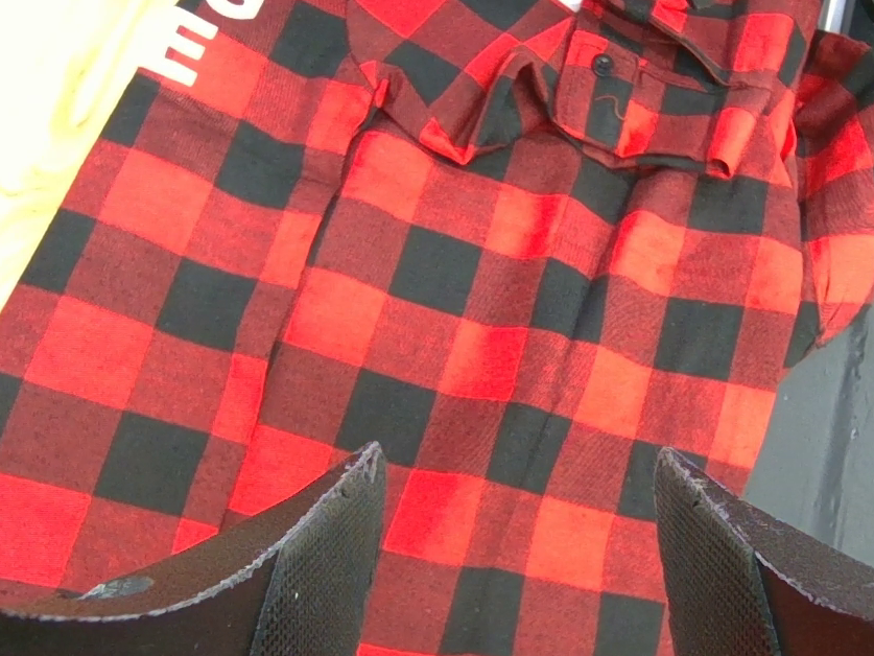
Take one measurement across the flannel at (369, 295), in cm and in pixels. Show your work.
True size ≈ 35.4 cm
Opposite edges: (84, 166), (750, 468)
Apparent size = √((750 - 84)² + (468 - 166)²) = 731 px
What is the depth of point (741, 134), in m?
0.360
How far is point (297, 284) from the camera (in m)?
0.336
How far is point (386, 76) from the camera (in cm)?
35.3
